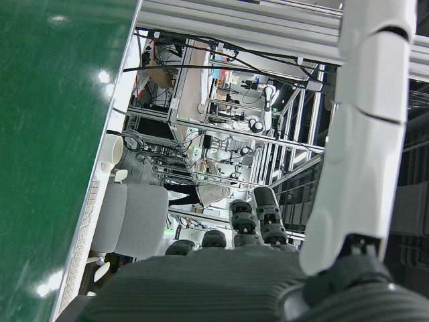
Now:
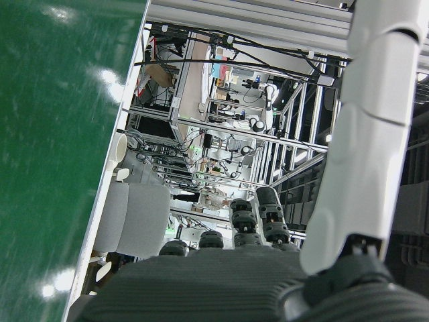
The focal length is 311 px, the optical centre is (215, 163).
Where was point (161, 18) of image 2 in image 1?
[153, 25]
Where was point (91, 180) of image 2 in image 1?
[79, 186]
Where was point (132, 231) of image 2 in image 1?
[130, 231]
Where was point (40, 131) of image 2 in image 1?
[25, 143]
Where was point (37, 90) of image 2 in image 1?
[22, 105]
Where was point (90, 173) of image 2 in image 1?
[78, 179]
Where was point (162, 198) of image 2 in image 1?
[160, 199]
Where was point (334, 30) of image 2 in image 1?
[322, 37]
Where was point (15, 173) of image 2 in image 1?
[1, 183]
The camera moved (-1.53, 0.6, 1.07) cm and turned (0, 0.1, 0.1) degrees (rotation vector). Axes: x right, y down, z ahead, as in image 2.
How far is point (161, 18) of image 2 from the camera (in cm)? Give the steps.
In image 1: (153, 25)
Lens distortion: small
Without the rotation = (153, 25) rotated by (0, -0.1, -0.1) degrees = (152, 25)
Shift in x = 152 - 161 = -9 px, too small to triangulate
Depth: about 48.4 cm
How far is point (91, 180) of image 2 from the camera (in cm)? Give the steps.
In image 1: (79, 186)
Lens distortion: small
Without the rotation = (79, 186) rotated by (0, -0.1, -0.1) degrees = (78, 186)
Shift in x = 78 - 91 = -13 px
Pixels from centre = 78 - 215 = -137 px
Depth = (focal length * move right - pixels from centre * move ahead) / shift = (311 * (-1.53) - (-137) * 1.07) / (-13) = (-475.83 - (-146.59)) / (-13) = -329.24 / (-13) = 25.3 cm
